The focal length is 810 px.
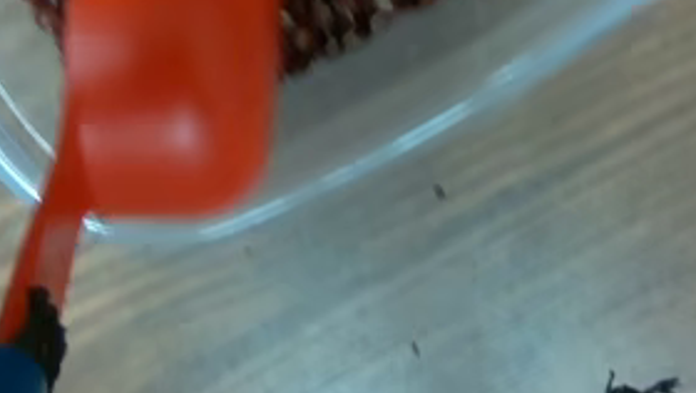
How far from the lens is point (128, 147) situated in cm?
13.9

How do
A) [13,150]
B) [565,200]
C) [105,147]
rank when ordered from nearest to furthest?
[105,147] < [13,150] < [565,200]

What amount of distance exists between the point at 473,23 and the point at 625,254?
89mm

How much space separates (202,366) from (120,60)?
0.145 m

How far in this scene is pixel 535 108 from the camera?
23.8cm

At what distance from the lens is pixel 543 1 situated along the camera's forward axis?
226 mm

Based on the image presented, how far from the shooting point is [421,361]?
0.871 feet

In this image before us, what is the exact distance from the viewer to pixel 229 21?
5.74 inches

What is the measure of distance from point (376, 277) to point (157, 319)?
0.069m

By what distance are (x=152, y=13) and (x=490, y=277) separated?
15.4cm

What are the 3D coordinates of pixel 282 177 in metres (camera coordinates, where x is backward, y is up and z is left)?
(-0.239, 0.006, 0.020)

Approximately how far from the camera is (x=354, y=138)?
236mm

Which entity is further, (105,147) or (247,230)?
(247,230)

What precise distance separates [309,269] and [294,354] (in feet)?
0.098

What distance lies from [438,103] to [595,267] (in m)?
0.075

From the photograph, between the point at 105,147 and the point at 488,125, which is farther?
the point at 488,125

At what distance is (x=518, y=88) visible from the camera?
0.235 metres

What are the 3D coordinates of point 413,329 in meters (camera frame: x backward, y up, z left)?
(-0.261, -0.042, -0.020)

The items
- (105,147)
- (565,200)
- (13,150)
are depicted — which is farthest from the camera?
(565,200)

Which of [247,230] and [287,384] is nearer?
[247,230]

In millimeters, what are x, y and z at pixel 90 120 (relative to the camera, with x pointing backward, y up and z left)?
(-136, 13, 44)

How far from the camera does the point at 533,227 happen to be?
252 mm

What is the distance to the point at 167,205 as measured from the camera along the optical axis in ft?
0.486
